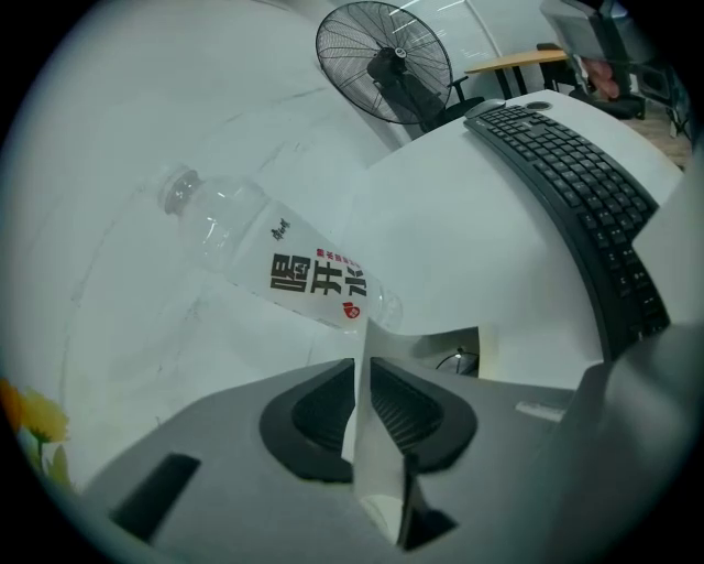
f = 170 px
Q1. How far would I have to move to get from the point at (497,181) to the point at (229,291) in a straight line (centimetres)? A rough figure will do. Answer in a sentence.
A1. From the point at (497,181) to the point at (229,291) it is 39 centimetres.

Q2. How far is the point at (256,261) away from the point at (211,262) (centimetres)? A rough figure will do. Answer in a sentence.
A2. The estimated distance from the point at (211,262) to the point at (256,261) is 14 centimetres.

Q3. Any idea how far the point at (417,218) is from the point at (461,224) (centimetres)? A rough figure will do. Answer in a sentence.
A3. The point at (461,224) lies at a distance from the point at (417,218) of about 7 centimetres.

